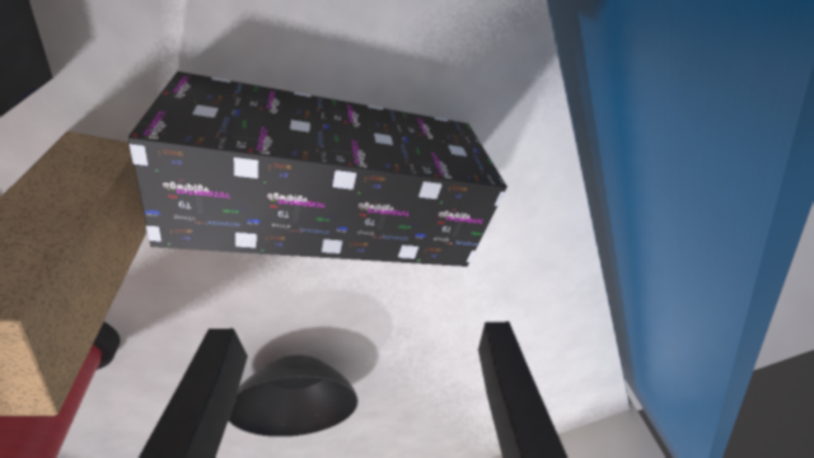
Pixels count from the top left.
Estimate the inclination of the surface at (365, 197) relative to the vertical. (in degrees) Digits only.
90
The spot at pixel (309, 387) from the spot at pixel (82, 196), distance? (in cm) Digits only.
40.5
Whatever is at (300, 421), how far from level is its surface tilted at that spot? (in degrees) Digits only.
58
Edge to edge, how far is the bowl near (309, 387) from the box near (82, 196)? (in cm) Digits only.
19.5
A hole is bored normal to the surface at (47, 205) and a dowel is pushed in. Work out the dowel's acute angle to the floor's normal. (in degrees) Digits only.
90
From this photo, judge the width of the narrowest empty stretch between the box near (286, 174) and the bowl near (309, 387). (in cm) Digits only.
22.8
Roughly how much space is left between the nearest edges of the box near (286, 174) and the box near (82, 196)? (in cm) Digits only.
3.1
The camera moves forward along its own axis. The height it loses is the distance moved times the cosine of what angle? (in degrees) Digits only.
42
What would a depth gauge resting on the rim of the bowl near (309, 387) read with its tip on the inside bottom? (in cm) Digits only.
4.9
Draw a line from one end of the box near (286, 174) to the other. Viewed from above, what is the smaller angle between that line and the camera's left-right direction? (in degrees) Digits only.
15
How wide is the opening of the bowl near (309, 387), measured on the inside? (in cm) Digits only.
15.7
